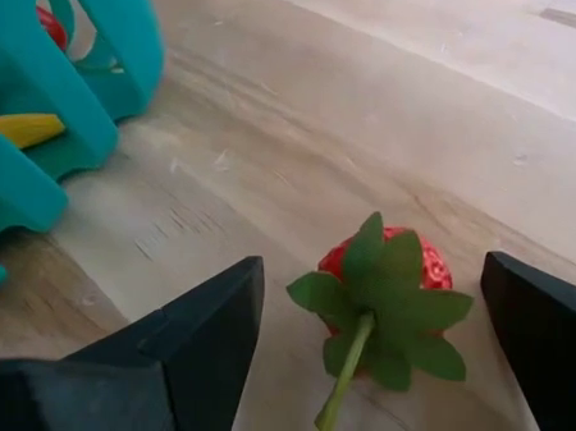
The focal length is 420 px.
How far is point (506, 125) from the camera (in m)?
0.136
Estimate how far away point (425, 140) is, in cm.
13.7
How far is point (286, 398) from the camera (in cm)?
10.2
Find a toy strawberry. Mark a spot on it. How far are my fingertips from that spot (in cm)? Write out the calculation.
Where the fingertips would meet: pixel (381, 272), depth ~ 10.9 cm
Toy strawberry: pixel (376, 292), depth ~ 8.1 cm
Ahead = object depth - fingertip depth = 8.1 - 10.9 = -2.8 cm
Right of the fingertips ~ -0.4 cm
Down from the fingertips ~ -0.1 cm
Straight-line distance = sqrt(ahead**2 + right**2 + down**2) = sqrt((-2.8)**2 + (-0.4)**2 + (-0.1)**2) = 2.8 cm
